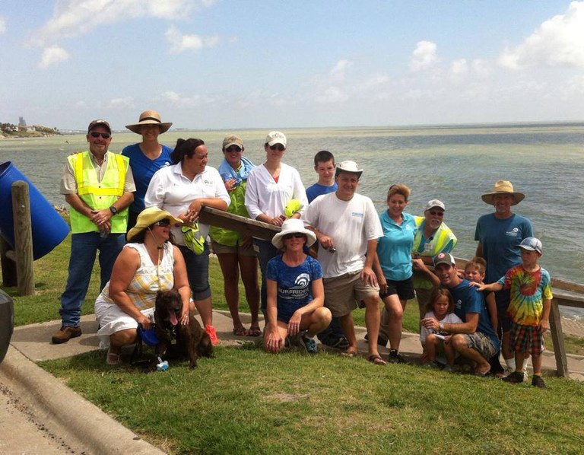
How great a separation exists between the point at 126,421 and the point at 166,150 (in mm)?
3098

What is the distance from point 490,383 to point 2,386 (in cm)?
432

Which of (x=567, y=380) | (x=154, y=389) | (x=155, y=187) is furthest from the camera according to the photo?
(x=567, y=380)

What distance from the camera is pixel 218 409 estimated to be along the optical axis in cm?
413

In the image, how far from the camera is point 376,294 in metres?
6.02

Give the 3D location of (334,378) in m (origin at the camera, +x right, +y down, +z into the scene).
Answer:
(0.34, 1.21, 4.89)

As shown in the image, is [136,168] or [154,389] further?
[136,168]

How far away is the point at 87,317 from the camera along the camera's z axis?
271 inches

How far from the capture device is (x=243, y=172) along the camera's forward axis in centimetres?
679

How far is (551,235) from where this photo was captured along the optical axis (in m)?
22.2

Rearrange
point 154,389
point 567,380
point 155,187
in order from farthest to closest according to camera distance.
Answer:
1. point 567,380
2. point 155,187
3. point 154,389

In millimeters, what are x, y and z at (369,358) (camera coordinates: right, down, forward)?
(775, 1304, 6055)

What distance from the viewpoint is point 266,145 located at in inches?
249

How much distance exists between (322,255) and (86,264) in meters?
2.33

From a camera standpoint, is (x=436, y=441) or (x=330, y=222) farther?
(x=330, y=222)

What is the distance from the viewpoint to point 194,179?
5.92 m

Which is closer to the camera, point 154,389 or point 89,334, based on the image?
point 154,389

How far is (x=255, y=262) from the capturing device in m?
6.59

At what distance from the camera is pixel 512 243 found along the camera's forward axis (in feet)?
21.9

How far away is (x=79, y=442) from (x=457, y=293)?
396 centimetres

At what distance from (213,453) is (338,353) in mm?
2650

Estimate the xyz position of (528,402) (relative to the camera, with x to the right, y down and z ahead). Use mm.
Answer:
(1916, 1418, 4926)

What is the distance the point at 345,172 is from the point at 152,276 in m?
2.06
